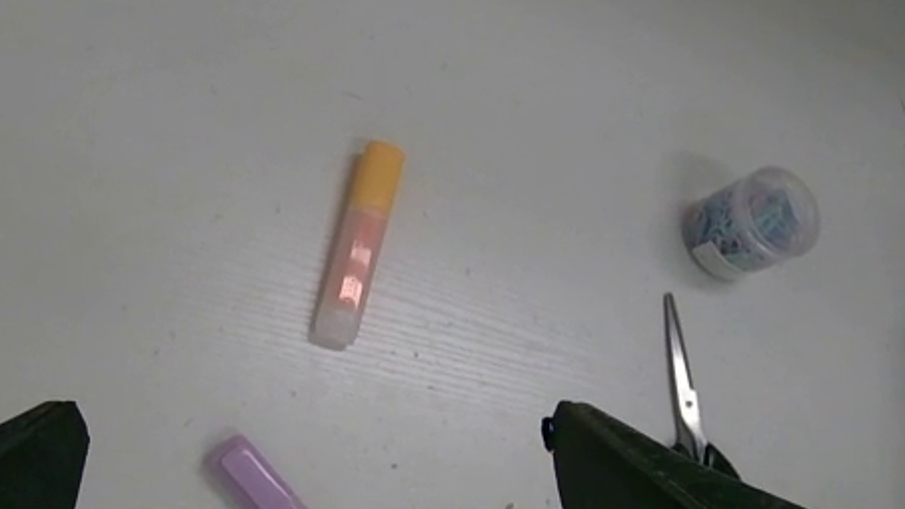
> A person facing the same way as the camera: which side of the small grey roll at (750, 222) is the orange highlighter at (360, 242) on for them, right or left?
left
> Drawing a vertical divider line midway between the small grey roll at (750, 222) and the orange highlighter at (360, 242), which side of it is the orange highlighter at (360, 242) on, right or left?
left
